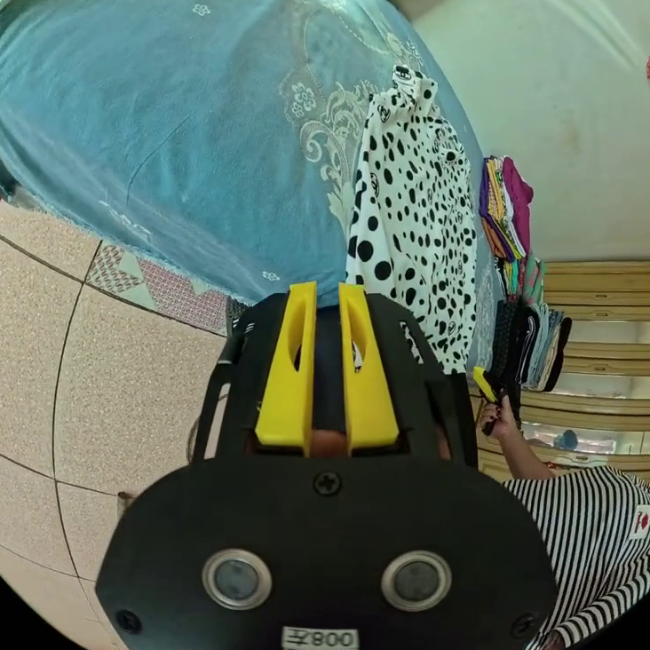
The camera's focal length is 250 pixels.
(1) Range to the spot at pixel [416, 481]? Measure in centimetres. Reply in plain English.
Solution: It's 5.1 cm away.
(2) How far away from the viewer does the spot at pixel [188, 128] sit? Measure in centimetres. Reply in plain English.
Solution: It's about 14.9 cm away.
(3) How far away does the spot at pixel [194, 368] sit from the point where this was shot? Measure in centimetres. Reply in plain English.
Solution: Roughly 71.6 cm from the viewpoint.
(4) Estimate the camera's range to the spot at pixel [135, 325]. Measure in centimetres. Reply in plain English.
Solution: The depth is 58.0 cm.
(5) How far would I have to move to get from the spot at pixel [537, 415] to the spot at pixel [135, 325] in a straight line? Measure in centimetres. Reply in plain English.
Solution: That's roughly 233.7 cm.
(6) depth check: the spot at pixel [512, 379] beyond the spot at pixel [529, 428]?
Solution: no
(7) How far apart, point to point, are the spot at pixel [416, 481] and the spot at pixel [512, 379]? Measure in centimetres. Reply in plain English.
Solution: About 131.7 cm, straight-line.
